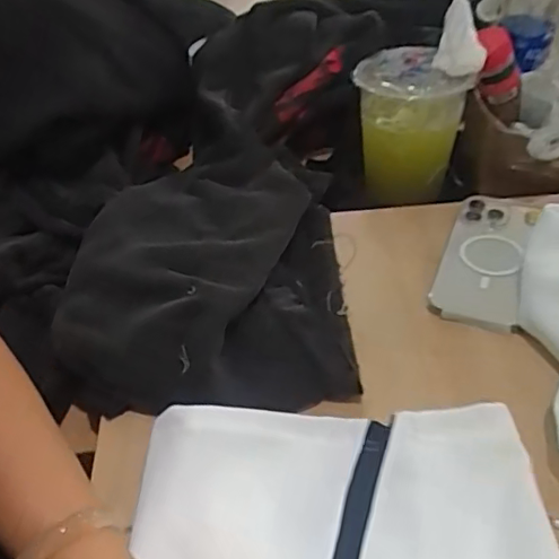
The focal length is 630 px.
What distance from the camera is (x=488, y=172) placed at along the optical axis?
0.677 meters

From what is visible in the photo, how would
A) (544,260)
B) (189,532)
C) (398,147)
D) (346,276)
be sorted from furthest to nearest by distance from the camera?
(398,147)
(346,276)
(544,260)
(189,532)

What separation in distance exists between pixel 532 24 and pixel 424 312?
16.53 inches

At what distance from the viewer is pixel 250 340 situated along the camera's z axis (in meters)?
0.475

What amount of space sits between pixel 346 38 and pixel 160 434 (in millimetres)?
542

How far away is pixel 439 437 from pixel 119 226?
1.018 ft

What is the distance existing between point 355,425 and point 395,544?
0.290 ft

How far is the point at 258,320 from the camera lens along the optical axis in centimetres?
48.6

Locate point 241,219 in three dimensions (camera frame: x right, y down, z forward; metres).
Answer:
(-0.037, -0.055, 0.587)

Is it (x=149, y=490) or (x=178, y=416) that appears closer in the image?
(x=149, y=490)

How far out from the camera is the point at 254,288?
0.512 m

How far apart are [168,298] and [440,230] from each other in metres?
0.270

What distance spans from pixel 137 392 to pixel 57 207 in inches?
9.79

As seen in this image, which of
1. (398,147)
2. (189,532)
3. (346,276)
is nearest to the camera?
(189,532)

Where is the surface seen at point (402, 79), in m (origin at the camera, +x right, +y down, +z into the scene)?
(0.118, -0.195, 0.637)

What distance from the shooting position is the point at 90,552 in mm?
320

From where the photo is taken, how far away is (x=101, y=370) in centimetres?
46.6

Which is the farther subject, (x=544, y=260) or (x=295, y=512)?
(x=544, y=260)

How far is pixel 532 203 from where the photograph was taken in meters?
0.636

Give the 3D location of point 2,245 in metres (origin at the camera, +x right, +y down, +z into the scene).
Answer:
(-0.255, -0.031, 0.561)

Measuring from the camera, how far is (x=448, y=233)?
23.74 inches

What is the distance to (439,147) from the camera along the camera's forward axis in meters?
0.669

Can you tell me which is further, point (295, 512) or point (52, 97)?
point (52, 97)
